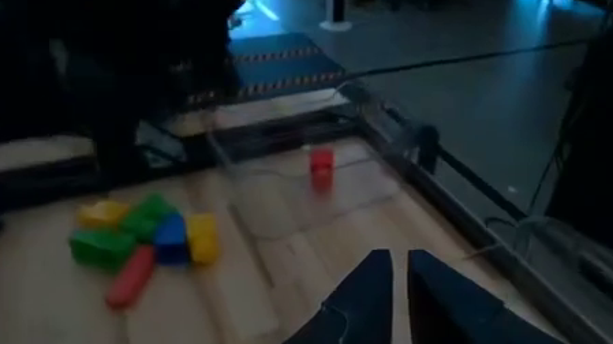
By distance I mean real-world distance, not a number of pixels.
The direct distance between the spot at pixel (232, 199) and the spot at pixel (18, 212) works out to 26.4 centimetres.
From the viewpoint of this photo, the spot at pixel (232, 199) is 60.8 centimetres away.
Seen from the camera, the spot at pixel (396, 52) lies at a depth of 361.8 centimetres.
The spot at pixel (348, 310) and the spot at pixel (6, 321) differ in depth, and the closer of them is the spot at pixel (348, 310).
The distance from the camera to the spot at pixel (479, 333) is 6.1 centimetres.
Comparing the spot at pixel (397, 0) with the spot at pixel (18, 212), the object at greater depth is the spot at pixel (397, 0).
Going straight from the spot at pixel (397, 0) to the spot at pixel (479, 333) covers 519.0 centimetres.
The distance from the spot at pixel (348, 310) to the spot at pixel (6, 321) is 50.3 centimetres.
